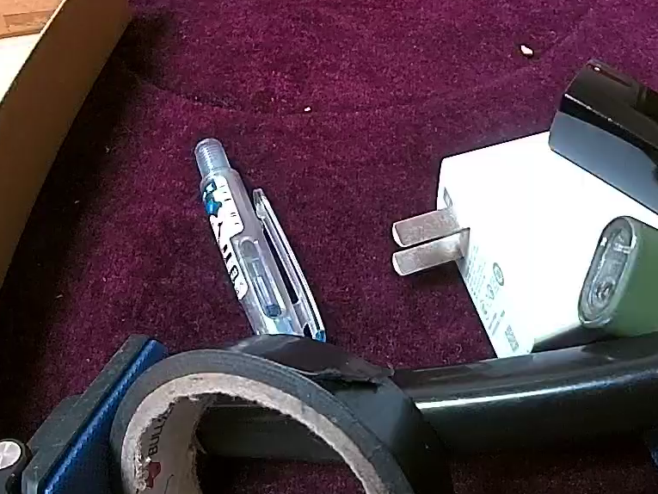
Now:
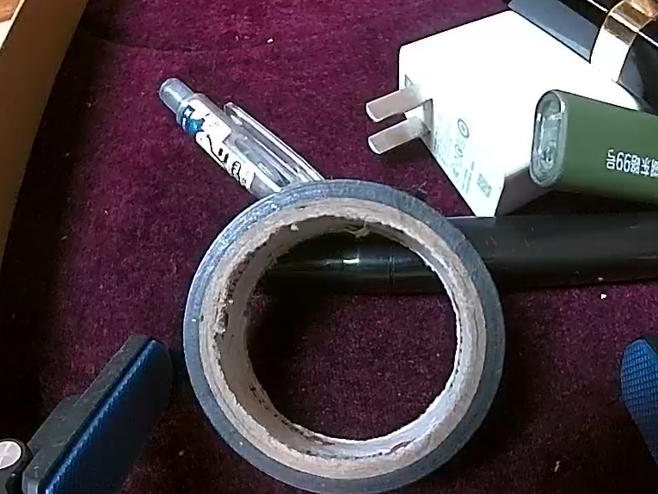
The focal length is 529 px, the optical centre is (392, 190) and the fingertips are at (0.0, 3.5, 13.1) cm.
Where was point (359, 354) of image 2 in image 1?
[342, 493]
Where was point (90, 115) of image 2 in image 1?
[106, 162]
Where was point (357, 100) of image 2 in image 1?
[391, 199]
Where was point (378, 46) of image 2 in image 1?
[425, 135]
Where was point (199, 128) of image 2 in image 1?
[215, 212]
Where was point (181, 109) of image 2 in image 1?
[205, 181]
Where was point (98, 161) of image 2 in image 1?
[106, 217]
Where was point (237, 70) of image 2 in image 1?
[267, 139]
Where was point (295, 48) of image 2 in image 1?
[333, 124]
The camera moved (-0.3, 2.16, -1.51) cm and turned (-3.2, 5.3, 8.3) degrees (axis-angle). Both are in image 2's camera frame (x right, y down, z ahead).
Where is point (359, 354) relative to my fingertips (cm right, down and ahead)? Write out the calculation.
In image 1: (342, 493)
Lens distortion: too large to triangulate
Depth: about 11.2 cm
Right of the camera = (x - centre x) * depth / focal length = (359 - 392) * 11.2 / 529 = -0.7 cm
Down from the camera = (y - centre y) * depth / focal length = (354 - 190) * 11.2 / 529 = 3.5 cm
From the fingertips = (right, down, depth) - fingertips = (-0.7, 3.5, 11.2) - (0.0, 3.5, 13.1) = (-0.7, 0.0, -1.9) cm
Between the fingers? yes
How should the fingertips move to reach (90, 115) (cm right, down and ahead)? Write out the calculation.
In image 1: (106, 162)
Lens distortion: too large to triangulate
Depth: about 15.0 cm
Right of the camera: about -9.8 cm
Down from the camera: about -2.4 cm
From the fingertips = (right, down, depth) - fingertips = (-9.8, -2.4, 15.0) - (0.0, 3.5, 13.1) = (-9.8, -5.9, 1.9) cm
Between the fingers? no
